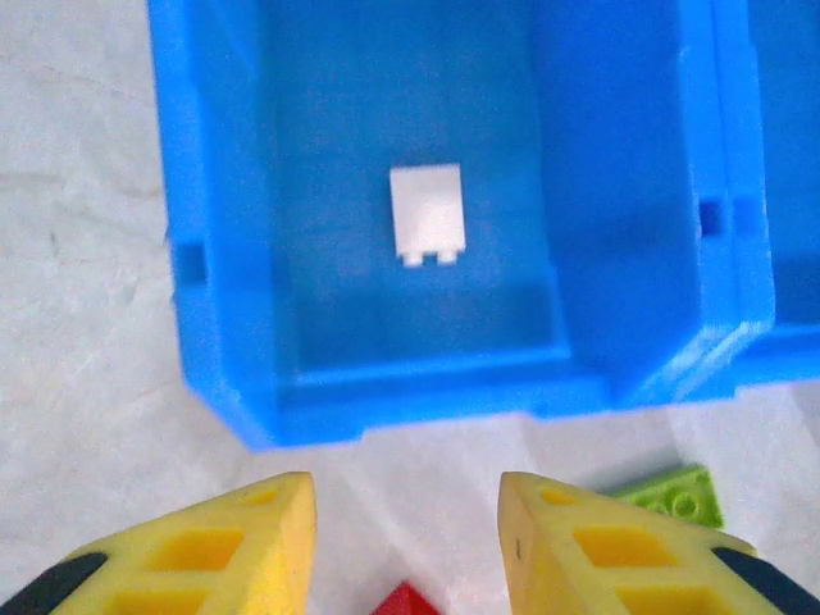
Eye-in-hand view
**When the cream brick at (427,215) and the green brick at (673,493) are slid together sideways, which edge of the green brick at (673,493) makes contact, left or right?
1) right 2) left**
2)

**In an image editor, if I drag the green brick at (673,493) horizontally until it overlaps the gripper, which direction, right or left, do I drag?
1) right 2) left**
2)

**Is the pixel column number of the blue tray at (218,359) higher than that of the image's centre column?
1) no 2) yes**
1)

**Moving the blue tray at (218,359) the greatest distance sideways to touch a side border, which border, left or right, would it touch?
1) left 2) right**
2)

